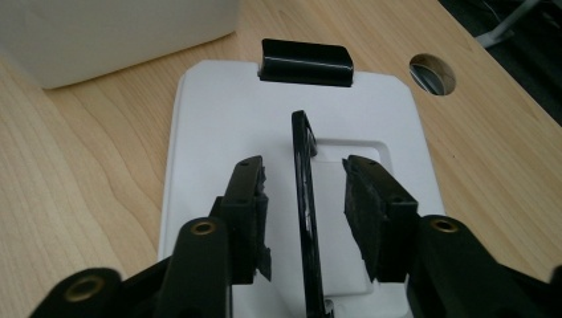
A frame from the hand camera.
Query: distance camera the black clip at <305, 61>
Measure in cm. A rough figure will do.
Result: Approximately 20 centimeters.
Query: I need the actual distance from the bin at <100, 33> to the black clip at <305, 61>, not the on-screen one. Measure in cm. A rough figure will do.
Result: My estimate is 13 centimeters.
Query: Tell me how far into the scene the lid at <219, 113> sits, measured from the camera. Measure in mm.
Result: It's about 187 millimeters away.
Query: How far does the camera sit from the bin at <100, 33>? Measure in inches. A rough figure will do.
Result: 7 inches, roughly.
